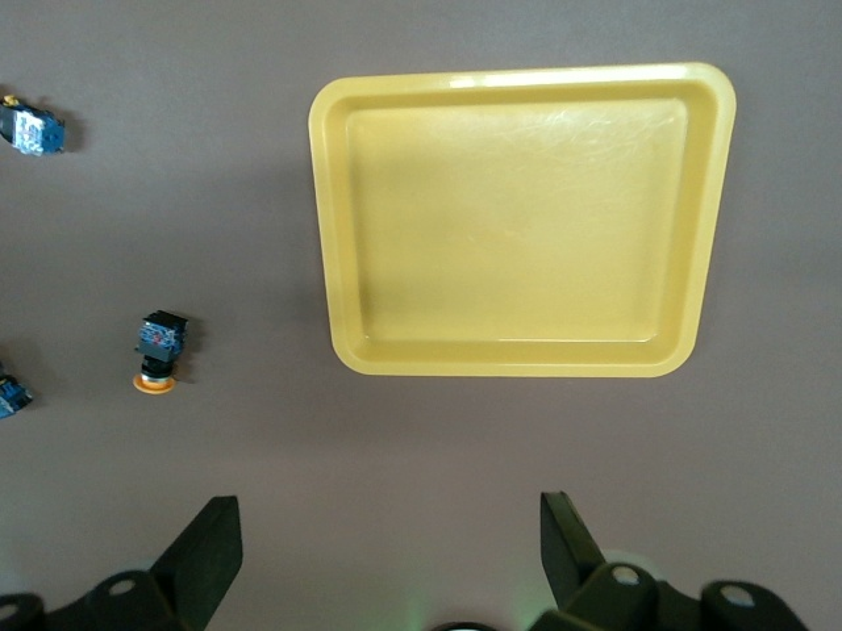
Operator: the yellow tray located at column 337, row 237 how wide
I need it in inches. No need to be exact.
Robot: around 13 in
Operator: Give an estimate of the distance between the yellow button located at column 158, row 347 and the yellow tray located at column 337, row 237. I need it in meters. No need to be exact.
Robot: around 0.22 m
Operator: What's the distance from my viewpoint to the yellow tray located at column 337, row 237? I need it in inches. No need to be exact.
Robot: around 18 in
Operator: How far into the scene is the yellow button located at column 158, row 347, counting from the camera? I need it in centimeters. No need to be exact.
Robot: around 50 cm
